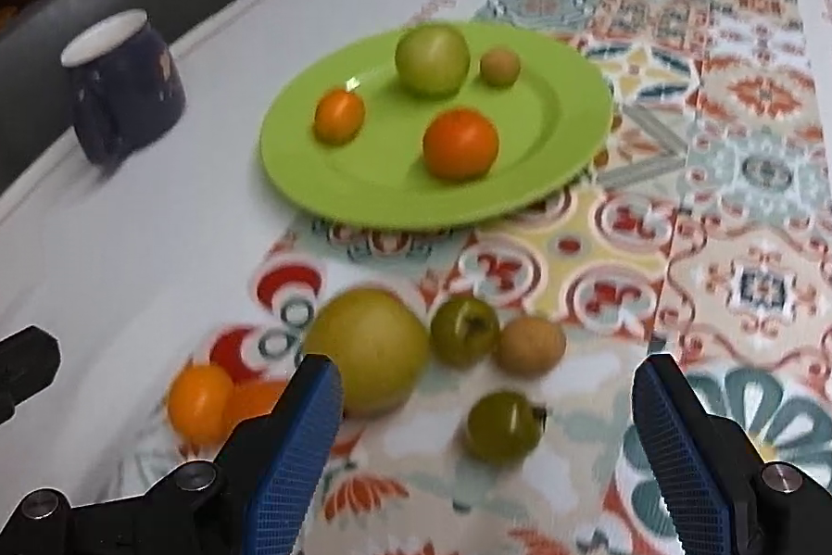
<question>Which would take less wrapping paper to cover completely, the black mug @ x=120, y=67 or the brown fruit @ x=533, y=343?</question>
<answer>the brown fruit</answer>
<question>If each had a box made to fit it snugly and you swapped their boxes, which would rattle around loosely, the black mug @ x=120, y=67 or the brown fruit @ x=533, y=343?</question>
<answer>the brown fruit</answer>
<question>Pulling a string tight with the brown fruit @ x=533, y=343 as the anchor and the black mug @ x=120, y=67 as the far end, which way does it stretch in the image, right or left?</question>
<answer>left</answer>
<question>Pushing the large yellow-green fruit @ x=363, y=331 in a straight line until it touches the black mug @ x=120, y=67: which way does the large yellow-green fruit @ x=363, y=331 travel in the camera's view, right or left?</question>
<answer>left</answer>
